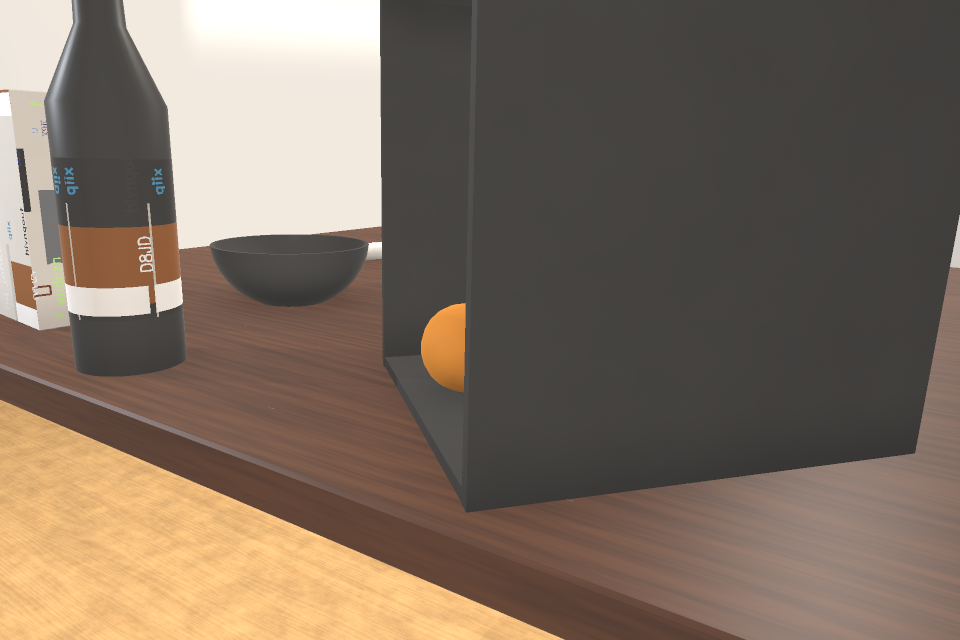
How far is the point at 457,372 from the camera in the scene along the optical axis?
0.426 metres

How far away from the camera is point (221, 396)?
0.455m

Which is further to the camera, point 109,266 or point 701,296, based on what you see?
point 109,266

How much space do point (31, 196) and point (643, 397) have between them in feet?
1.754

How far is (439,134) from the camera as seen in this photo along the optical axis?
497 millimetres

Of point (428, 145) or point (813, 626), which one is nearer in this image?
point (813, 626)

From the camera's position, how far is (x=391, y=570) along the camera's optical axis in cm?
154.5

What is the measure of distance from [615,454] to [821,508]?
3.95 inches

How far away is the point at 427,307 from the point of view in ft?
1.722

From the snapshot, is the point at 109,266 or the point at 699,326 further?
the point at 109,266

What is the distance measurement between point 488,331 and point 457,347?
126mm

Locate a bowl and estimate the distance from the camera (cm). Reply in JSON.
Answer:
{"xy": [290, 270], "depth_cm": 66.6}

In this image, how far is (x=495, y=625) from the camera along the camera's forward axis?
1374mm

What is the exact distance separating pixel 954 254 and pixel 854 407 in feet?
9.360

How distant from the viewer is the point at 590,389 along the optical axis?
0.321 meters

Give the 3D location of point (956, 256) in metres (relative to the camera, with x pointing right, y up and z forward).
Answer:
(1.846, 0.246, 2.679)

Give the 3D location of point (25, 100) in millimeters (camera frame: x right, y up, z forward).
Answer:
(-370, 179, 563)

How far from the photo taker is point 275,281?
67.2 cm
